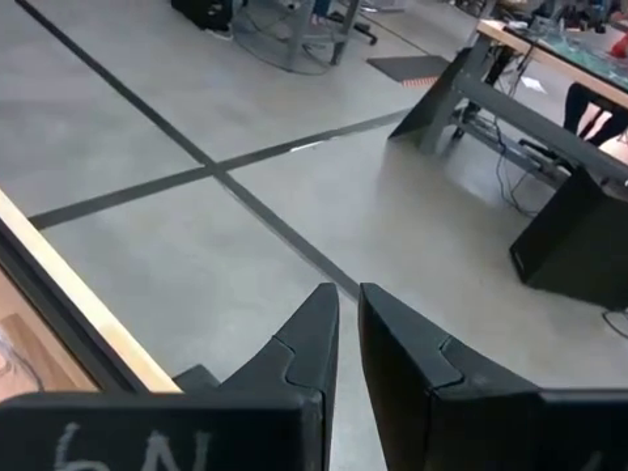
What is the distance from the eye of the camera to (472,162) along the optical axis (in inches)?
115.32

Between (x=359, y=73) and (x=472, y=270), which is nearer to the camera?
(x=472, y=270)

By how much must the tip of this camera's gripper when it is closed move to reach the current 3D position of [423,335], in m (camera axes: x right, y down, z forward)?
(0.009, 0.000, -0.033)

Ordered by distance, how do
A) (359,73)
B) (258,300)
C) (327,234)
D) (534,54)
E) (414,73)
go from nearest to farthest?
(258,300)
(327,234)
(534,54)
(359,73)
(414,73)

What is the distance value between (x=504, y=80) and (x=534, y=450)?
3.45 m

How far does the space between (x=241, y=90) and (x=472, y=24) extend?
190.65 inches

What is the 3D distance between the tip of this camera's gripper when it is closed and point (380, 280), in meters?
1.69

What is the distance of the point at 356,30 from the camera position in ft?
14.58

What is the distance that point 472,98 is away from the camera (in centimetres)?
254.6

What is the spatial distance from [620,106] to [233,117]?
2.05 meters

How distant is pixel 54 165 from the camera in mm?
1672

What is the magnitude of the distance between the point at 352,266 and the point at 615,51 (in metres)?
2.70

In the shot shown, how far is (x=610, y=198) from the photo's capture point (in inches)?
67.88

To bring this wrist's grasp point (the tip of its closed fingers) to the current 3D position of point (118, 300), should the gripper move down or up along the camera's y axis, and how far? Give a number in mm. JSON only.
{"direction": "down", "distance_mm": 184}

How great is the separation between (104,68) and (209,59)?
28.60 inches

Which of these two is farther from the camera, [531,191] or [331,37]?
[331,37]

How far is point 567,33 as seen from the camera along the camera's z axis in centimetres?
256.2

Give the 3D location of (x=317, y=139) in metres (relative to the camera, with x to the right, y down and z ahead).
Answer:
(0.020, -0.564, 2.497)

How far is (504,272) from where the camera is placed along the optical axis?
209.5 cm

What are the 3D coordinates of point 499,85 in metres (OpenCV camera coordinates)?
(1.297, -1.049, 2.952)

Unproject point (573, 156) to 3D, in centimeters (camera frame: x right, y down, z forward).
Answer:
(134.1, -40.9, 217.4)

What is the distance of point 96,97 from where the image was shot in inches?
83.06

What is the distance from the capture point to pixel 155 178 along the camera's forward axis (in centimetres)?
180.2

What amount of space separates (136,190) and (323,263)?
2.669 feet

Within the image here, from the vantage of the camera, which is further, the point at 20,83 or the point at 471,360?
the point at 20,83

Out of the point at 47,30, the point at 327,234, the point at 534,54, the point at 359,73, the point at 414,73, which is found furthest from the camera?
the point at 414,73

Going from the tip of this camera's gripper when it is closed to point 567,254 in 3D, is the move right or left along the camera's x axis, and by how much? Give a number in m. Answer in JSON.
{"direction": "right", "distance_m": 1.157}
